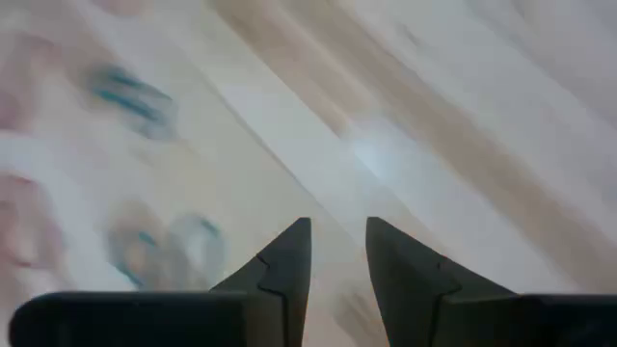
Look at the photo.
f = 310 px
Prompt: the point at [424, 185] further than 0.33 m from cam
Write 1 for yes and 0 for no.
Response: 0

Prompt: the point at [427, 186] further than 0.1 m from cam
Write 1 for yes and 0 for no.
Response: 1

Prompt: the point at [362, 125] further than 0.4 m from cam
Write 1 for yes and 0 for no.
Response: 0

